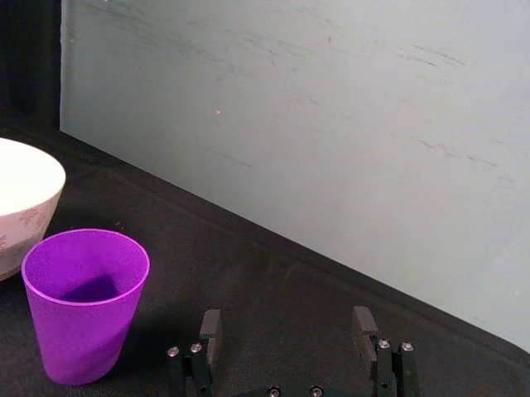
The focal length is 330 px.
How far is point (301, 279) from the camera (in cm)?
37.3
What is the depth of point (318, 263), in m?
0.41
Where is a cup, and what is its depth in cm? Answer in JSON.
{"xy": [84, 275], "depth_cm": 21.7}
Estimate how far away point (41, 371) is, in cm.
21.1
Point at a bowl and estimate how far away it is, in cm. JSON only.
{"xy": [31, 175], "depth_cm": 28.8}
